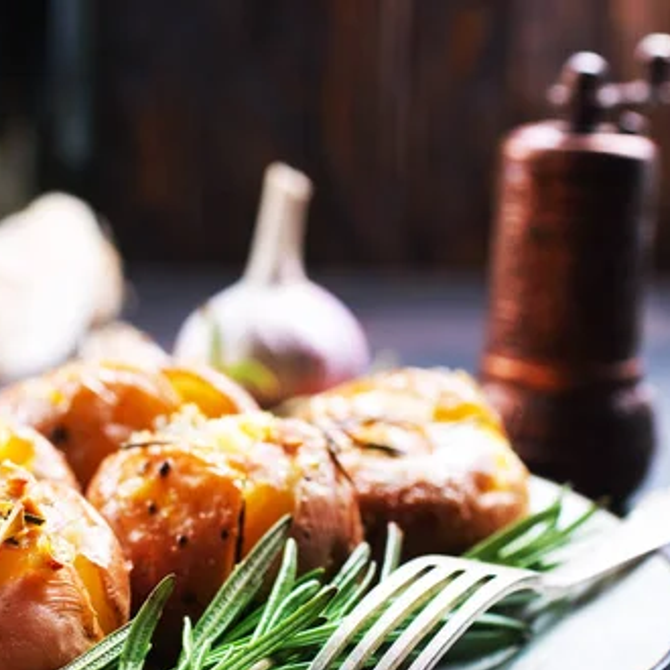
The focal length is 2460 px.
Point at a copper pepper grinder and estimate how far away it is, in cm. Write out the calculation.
Location: (579, 279)
Opposite edges: (567, 482), (595, 55)
Apparent size = √((595 - 567)² + (482 - 55)²) = 428 px
Actual size ≈ 10.6 cm
Distance from the camera = focal length · actual size / apparent size = 2460 · 10.6 / 428 = 60.9 cm
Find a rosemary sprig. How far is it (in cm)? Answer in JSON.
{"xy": [248, 658], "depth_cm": 43.7}
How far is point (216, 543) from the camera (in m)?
0.466
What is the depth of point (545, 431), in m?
0.613
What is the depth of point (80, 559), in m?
0.440
